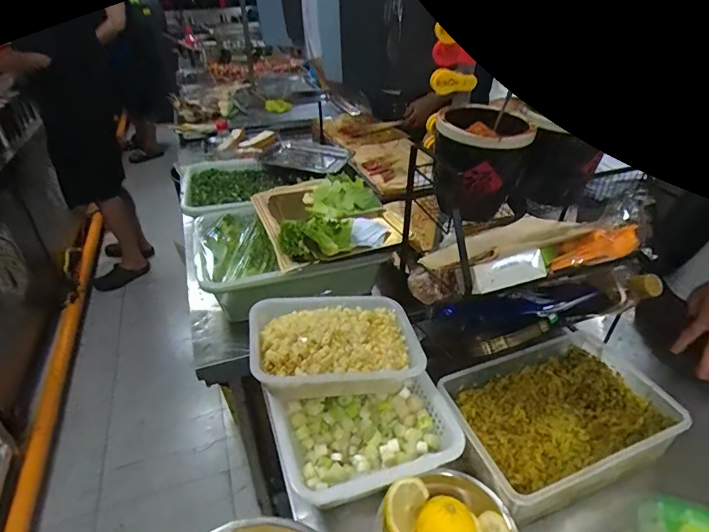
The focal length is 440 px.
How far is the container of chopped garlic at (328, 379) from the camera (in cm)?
68.8
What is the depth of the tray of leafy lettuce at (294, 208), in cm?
95.1
